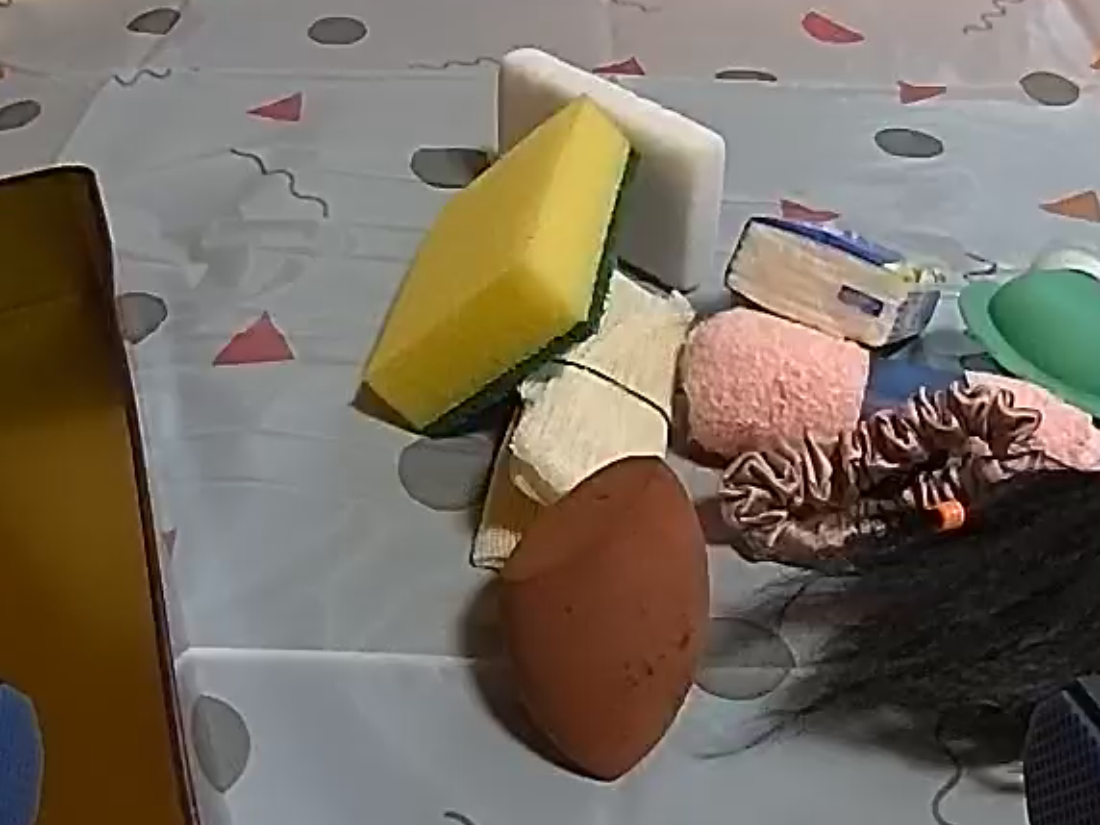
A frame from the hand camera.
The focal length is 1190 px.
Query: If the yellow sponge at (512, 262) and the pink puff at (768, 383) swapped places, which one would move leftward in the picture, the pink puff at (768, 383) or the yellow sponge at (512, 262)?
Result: the pink puff
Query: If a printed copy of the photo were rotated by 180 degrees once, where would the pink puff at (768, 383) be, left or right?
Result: left
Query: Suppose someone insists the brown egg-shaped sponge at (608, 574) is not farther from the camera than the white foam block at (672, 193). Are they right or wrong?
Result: right
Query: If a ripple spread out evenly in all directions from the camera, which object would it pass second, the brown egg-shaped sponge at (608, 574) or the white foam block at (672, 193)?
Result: the white foam block
